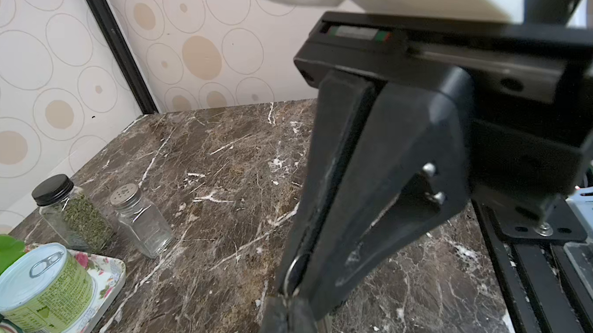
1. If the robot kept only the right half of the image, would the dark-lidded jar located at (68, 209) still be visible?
No
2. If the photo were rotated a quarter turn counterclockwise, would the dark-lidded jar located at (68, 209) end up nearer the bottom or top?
Bottom
